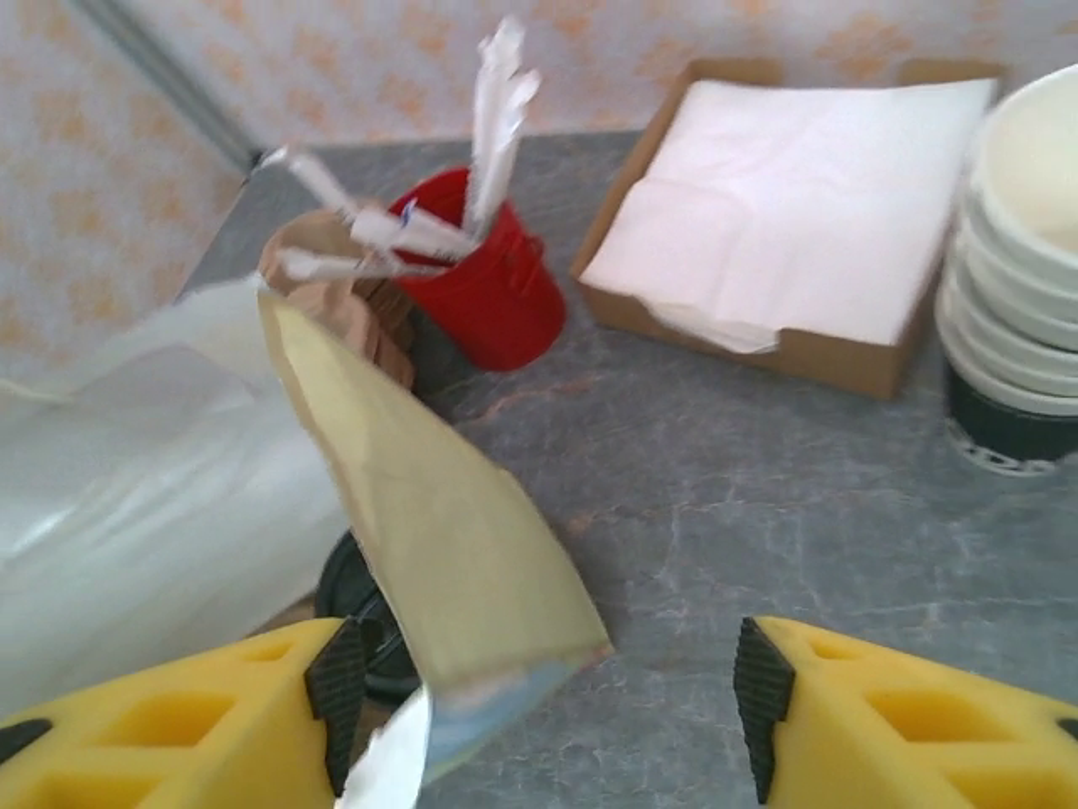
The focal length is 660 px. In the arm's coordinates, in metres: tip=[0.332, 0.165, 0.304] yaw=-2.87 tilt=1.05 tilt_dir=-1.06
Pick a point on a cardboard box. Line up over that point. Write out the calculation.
Cardboard box: at (866, 369)
Where the gripper would land: (770, 752)
Error right in the picture ≈ 0.085 m
Error up in the picture ≈ 0.184 m
Picture right, in the arm's axes = (cos(yaw), sin(yaw)) = (cos(-2.87), sin(-2.87)) = (-0.963, -0.268)
Picture up, in the arm's axes = (-sin(yaw), cos(yaw)) = (0.268, -0.963)
Move = error right · picture right + error up · picture up = 0.085 · (-0.963, -0.268) + 0.184 · (0.268, -0.963) = (-0.033, -0.200) m
New position = tip + move = (0.332, 0.165) + (-0.033, -0.200) = (0.299, -0.035) m
Distance to move = √((-0.033)² + (-0.200)²) = 0.203 m
Lined up to begin with (within 0.02 m)? 0.203 ≥ 0.02, so no
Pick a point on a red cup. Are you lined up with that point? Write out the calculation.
Red cup: at (496, 302)
Where the gripper would land: (770, 752)
Error right in the picture ≈ -0.122 m
Error up in the picture ≈ 0.259 m
Picture right, in the arm's axes = (cos(yaw), sin(yaw)) = (cos(-2.87), sin(-2.87)) = (-0.963, -0.268)
Picture up, in the arm's axes = (-sin(yaw), cos(yaw)) = (0.268, -0.963)
Move = error right · picture right + error up · picture up = -0.122 · (-0.963, -0.268) + 0.259 · (0.268, -0.963) = (0.187, -0.217) m
New position = tip + move = (0.332, 0.165) + (0.187, -0.217) = (0.519, -0.052) m
Distance to move = √(0.187² + (-0.217)²) = 0.286 m
Lined up (within 0.02 m)? 0.286 ≥ 0.02, so no
